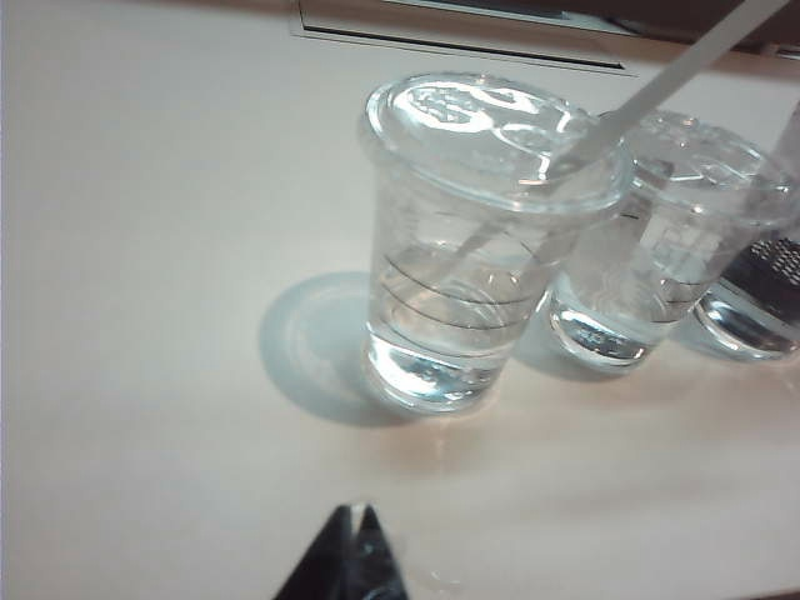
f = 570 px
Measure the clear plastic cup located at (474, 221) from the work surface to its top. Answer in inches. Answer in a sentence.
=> The clear plastic cup located at (474, 221) stands 5.1 inches high.
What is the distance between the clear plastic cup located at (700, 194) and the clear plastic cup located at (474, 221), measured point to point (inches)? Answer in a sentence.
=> From the clear plastic cup located at (700, 194) to the clear plastic cup located at (474, 221) it is 4.8 inches.
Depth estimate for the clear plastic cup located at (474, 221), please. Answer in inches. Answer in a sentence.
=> The estimated depth of the clear plastic cup located at (474, 221) from the camera is 7.1 inches.
